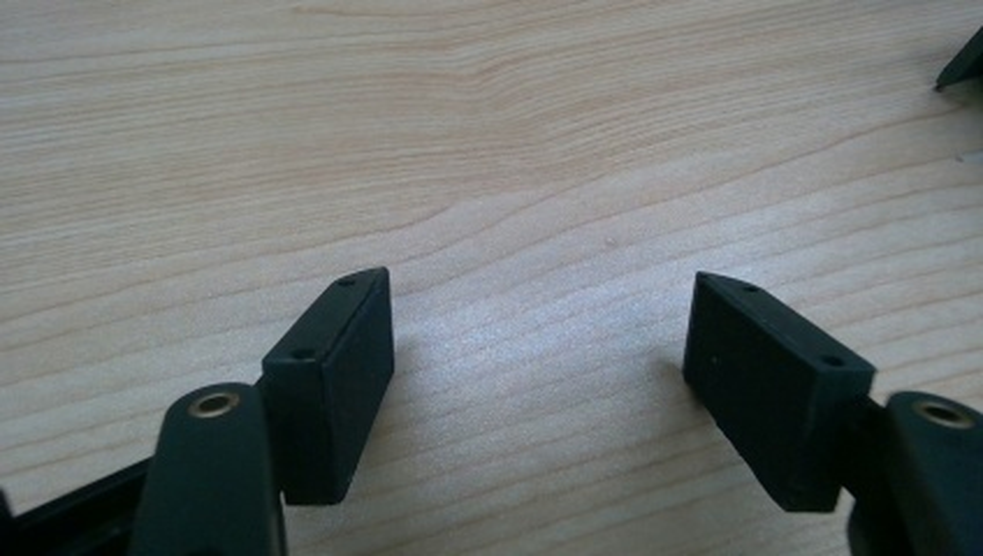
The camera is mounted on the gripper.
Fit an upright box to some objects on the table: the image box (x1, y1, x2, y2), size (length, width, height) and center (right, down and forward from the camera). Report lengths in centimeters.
black plastic part: [684, 273, 874, 512], [4.3, 1.2, 3.6], [4.8, 1.9, 9.0] cm

